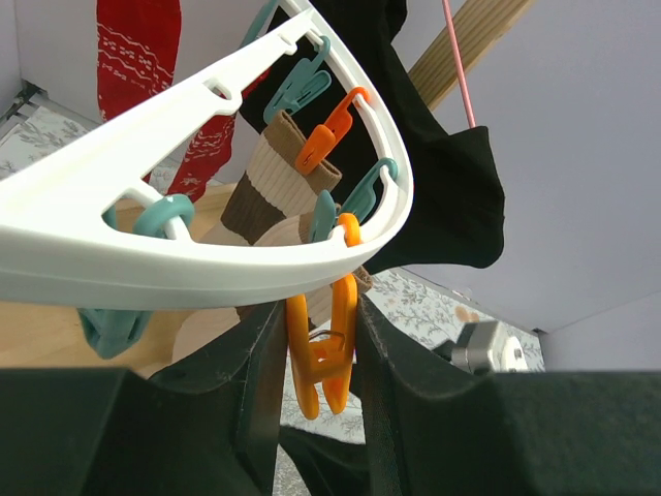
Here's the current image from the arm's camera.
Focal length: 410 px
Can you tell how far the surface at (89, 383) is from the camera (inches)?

1.3

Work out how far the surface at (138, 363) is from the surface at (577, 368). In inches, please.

35.7

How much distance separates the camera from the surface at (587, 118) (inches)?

21.9

